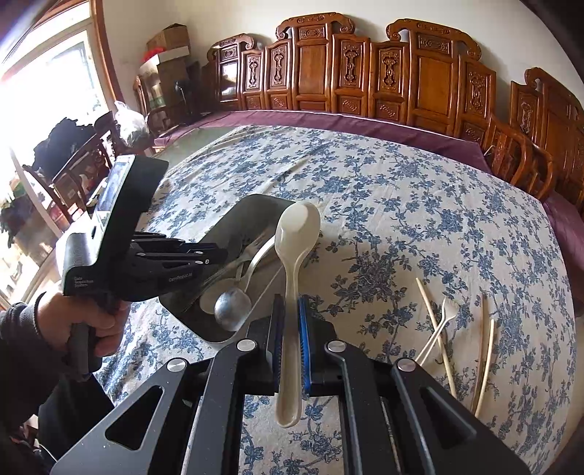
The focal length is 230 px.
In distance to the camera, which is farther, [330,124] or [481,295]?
[330,124]

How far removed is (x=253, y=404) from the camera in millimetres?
187

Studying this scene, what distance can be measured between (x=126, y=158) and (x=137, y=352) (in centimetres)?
24.7

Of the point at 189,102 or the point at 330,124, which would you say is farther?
the point at 189,102

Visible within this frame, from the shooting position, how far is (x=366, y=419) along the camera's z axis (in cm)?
4.5

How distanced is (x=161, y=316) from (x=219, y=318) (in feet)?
0.362

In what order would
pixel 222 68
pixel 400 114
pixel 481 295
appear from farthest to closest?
pixel 222 68 > pixel 400 114 > pixel 481 295

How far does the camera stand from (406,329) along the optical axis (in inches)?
8.65

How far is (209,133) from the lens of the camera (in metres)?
0.774

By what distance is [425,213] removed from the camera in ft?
1.108

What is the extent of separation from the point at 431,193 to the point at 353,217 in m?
0.187

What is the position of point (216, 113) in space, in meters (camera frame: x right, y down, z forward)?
(-0.585, -1.047, 1.482)

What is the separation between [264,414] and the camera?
179 millimetres

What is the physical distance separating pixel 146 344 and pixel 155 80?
6.633 ft

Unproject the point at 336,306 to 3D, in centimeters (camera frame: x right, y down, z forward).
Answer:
(5.4, 7.0, 25.3)

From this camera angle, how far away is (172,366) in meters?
0.063

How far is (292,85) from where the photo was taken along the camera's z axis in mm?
1147

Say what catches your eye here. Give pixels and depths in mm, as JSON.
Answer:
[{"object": "cream plastic spoon", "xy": [296, 249], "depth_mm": 146}, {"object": "small white plastic fork", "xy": [449, 312], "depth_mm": 201}, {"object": "tray", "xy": [252, 205], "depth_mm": 335}]
